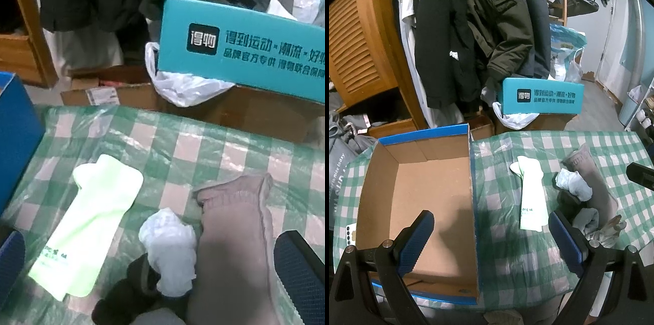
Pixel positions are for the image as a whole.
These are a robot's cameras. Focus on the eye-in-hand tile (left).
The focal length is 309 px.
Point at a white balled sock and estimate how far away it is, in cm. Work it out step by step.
Location: (171, 253)
Edge pixels: (147, 261), (197, 244)
Size in pixels = sqrt((197 - 147)**2 + (261 - 244)**2) = 53 px
Physical size ~ 4.8 cm
Distance from the camera = focal length * physical size / size in pixels = 309 * 4.8 / 53 = 28.0 cm
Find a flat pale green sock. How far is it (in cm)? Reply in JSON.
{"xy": [91, 229], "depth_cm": 32.3}
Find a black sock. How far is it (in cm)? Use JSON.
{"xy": [126, 298], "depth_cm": 26.3}
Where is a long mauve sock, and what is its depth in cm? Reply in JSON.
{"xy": [236, 273], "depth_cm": 25.4}
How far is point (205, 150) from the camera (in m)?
0.378
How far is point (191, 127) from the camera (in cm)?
39.0
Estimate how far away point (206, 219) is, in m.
0.287
